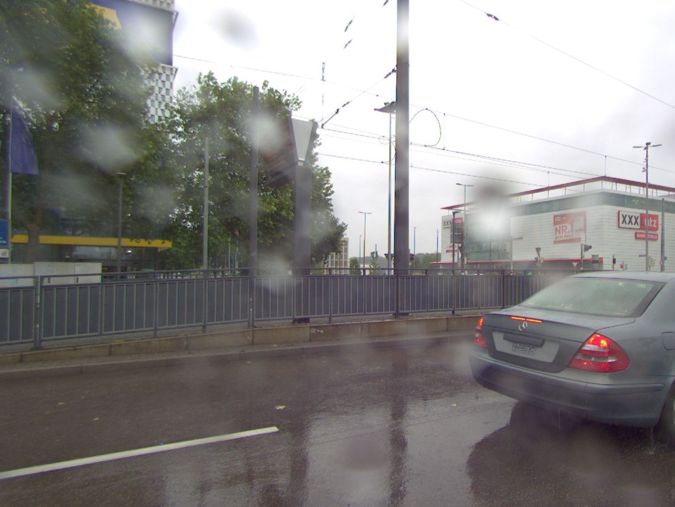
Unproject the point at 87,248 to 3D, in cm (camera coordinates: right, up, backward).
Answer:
(-2582, 45, -5224)

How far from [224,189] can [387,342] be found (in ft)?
101

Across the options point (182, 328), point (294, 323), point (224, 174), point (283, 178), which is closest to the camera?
point (182, 328)

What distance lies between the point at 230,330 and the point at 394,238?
12.4 ft

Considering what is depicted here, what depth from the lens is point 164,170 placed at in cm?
3319

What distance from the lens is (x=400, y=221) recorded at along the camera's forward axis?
9.65 m

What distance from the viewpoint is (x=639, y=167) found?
46069 mm

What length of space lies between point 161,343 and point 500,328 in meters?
5.27

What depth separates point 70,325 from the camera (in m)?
6.98

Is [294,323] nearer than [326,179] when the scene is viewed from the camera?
Yes

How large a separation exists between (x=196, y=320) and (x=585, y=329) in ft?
19.4

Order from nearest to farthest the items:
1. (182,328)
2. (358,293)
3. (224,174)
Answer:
(182,328), (358,293), (224,174)

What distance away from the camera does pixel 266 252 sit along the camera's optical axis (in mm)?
38813

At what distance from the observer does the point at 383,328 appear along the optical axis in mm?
8886

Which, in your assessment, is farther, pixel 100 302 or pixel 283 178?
pixel 283 178

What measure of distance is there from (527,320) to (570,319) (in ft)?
1.10

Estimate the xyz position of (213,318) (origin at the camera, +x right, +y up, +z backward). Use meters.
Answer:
(-1.94, -0.99, -7.71)

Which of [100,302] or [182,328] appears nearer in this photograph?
[100,302]

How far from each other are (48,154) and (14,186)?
4666 millimetres

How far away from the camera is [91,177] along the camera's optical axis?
32.7 m

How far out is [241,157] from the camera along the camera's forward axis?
1491 inches

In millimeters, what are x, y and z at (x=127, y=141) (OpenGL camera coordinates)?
(-12753, 6586, -30727)

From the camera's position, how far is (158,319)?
24.4 feet
